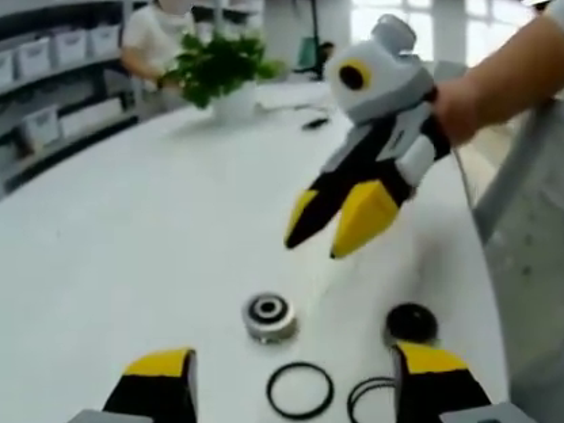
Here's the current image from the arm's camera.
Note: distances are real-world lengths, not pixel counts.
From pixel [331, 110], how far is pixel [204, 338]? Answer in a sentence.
My estimate is 84.9 cm.
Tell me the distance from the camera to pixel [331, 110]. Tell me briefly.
About 90.3 cm.
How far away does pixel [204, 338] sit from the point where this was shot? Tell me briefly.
Roughly 21.1 cm from the viewpoint.
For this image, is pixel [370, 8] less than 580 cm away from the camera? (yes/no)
yes
